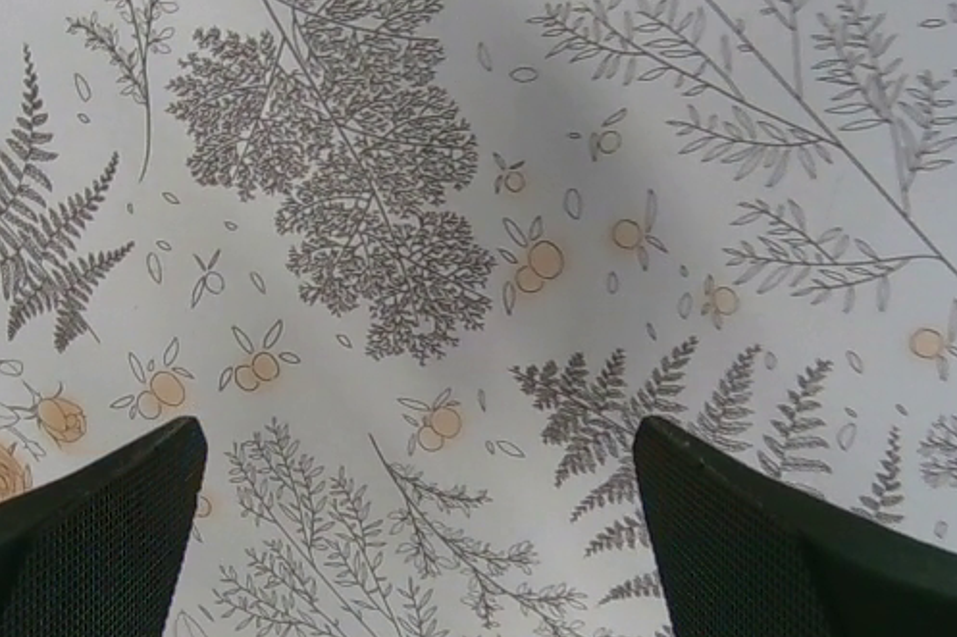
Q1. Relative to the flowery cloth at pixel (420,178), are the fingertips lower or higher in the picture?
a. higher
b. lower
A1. b. lower

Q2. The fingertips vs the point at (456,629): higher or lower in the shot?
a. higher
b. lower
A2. a. higher

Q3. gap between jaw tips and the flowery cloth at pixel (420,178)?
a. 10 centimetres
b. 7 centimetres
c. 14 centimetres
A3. a. 10 centimetres

